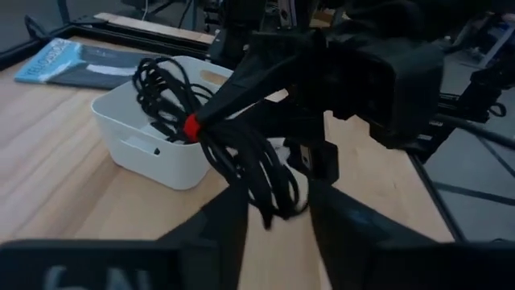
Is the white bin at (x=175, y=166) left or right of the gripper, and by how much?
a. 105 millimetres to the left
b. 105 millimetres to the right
a. 105 millimetres to the left
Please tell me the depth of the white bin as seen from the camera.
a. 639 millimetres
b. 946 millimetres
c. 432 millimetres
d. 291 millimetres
d. 291 millimetres
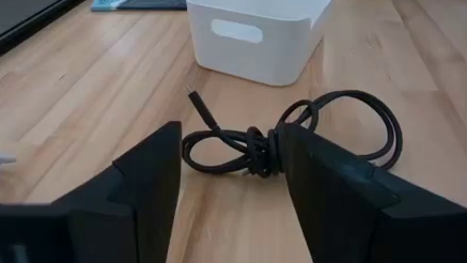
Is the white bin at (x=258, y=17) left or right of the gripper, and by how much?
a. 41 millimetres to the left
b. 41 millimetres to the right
b. 41 millimetres to the right
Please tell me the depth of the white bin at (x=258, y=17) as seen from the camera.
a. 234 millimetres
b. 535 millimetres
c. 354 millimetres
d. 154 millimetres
c. 354 millimetres
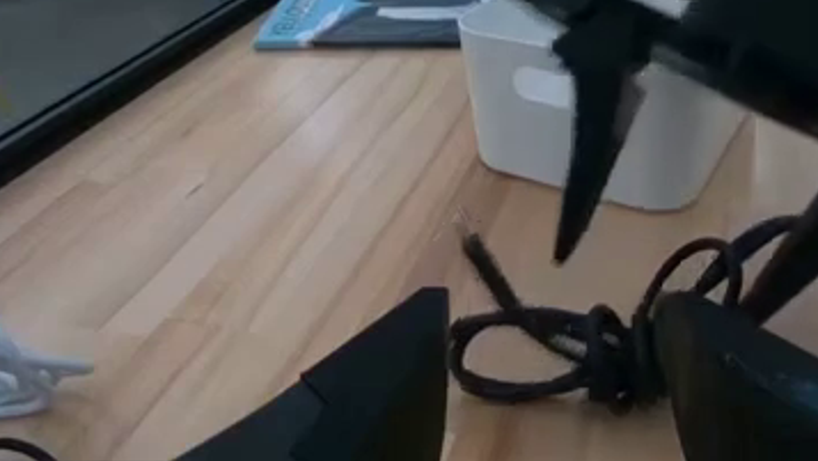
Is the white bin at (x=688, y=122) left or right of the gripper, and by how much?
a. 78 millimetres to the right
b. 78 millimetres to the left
a. 78 millimetres to the right
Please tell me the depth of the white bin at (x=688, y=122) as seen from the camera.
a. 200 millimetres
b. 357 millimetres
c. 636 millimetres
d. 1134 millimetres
b. 357 millimetres
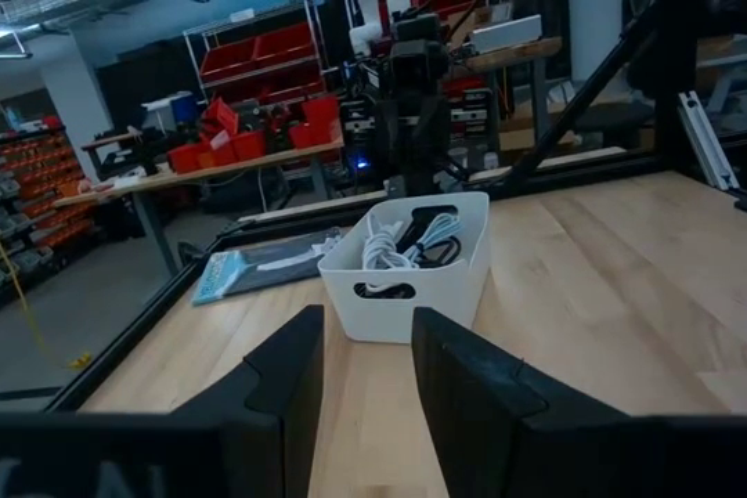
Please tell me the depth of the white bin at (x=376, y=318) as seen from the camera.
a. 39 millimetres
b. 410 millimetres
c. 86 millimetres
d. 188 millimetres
b. 410 millimetres
